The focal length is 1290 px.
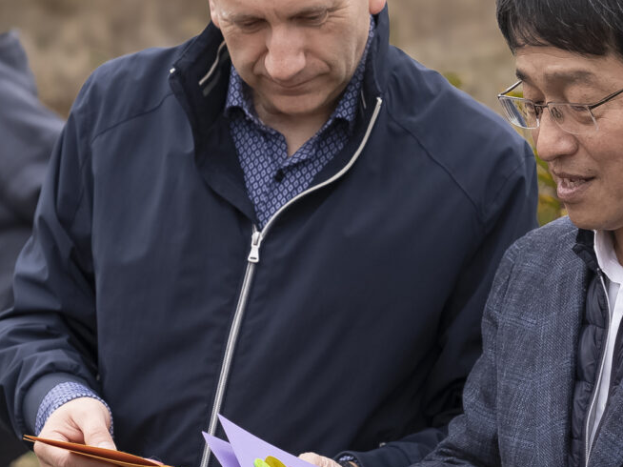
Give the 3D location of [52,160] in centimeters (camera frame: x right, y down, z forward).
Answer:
(-44, -12, 220)

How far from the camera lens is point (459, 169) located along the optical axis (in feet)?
6.55

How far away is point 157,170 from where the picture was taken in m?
2.05

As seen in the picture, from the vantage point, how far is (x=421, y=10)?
7629 mm

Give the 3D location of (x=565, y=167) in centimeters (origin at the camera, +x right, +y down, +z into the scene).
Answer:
(31, -8, 157)

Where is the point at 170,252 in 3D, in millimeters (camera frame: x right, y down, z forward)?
(-217, 29, 1996)

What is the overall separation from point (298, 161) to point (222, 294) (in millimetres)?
245

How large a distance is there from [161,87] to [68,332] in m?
0.44

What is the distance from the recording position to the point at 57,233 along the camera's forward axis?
214cm

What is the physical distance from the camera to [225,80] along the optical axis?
2.10 metres

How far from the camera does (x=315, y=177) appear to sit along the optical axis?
200 cm

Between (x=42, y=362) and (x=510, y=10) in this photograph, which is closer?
(x=510, y=10)

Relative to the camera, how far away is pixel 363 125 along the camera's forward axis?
2009 mm

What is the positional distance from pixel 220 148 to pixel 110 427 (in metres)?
0.47

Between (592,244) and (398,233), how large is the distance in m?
0.39

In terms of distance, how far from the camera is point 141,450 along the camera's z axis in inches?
79.4

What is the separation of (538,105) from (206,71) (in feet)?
2.24

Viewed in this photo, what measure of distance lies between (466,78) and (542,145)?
444 centimetres

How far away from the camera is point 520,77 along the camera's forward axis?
158cm

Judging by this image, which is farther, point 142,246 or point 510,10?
point 142,246
